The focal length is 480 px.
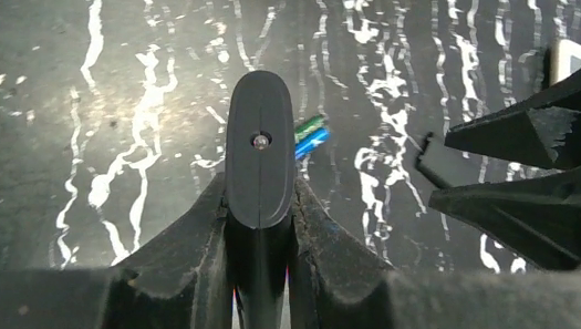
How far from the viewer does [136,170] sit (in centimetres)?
32.4

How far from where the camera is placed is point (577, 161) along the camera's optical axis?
11.22 inches

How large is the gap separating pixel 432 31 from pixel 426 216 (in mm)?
176

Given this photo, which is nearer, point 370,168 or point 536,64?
point 370,168

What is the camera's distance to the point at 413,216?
0.443 meters

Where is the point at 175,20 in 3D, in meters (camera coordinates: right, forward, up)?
(-0.084, 0.338, 0.105)

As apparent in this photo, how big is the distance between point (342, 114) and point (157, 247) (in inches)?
12.94

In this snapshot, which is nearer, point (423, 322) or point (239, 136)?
point (423, 322)

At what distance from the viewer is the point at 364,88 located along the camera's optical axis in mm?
419

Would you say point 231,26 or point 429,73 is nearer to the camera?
point 231,26

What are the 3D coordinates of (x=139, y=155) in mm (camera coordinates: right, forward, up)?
(-104, 325, 6)

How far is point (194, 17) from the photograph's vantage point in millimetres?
345

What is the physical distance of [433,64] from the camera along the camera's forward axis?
0.460 m

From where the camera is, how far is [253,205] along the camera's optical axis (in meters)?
0.095

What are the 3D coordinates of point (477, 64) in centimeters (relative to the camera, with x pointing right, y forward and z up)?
(19.1, 49.0, 10.2)

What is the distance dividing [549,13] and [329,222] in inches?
22.08

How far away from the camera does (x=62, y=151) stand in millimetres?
301

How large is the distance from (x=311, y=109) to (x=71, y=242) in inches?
8.05

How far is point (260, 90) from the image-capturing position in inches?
4.17

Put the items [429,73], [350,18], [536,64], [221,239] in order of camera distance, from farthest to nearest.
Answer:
[536,64], [429,73], [350,18], [221,239]

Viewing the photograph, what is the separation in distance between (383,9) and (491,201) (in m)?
0.237

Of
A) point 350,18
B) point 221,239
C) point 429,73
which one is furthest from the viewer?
point 429,73

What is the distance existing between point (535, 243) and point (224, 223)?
0.217 m
